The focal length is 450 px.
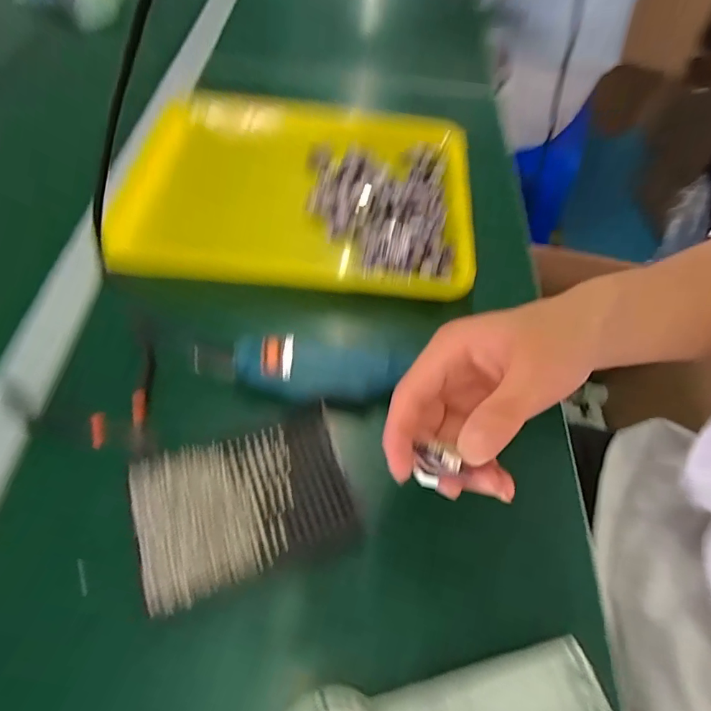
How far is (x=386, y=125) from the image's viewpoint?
52.0cm

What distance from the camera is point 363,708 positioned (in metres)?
0.23

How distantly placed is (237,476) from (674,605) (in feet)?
1.09

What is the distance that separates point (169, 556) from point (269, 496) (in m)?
0.07

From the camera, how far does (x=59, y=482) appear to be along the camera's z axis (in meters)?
0.33

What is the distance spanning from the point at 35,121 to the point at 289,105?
61.2cm

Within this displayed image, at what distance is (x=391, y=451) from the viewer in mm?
227

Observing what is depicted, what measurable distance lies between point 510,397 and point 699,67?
2.11m

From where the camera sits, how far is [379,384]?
0.35 m

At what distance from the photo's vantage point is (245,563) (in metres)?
0.27

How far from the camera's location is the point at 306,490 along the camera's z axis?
0.995 ft

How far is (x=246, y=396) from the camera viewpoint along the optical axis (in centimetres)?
33.7

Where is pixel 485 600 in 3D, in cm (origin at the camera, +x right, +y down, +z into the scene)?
(10.7, 20.0, 37.2)

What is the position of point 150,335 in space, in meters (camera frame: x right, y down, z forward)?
(-0.163, -0.016, 0.360)

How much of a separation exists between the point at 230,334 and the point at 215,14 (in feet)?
3.51

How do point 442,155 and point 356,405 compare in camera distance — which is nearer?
point 356,405

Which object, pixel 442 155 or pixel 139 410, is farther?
pixel 442 155

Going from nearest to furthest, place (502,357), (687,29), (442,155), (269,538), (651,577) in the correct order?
(502,357) → (269,538) → (651,577) → (442,155) → (687,29)

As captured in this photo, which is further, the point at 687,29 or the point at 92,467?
the point at 687,29

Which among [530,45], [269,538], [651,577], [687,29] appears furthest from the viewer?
[687,29]

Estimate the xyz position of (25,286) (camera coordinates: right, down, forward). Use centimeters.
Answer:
(-36.1, -7.6, 49.6)

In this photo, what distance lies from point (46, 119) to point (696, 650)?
1143 millimetres

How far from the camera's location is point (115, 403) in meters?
0.35
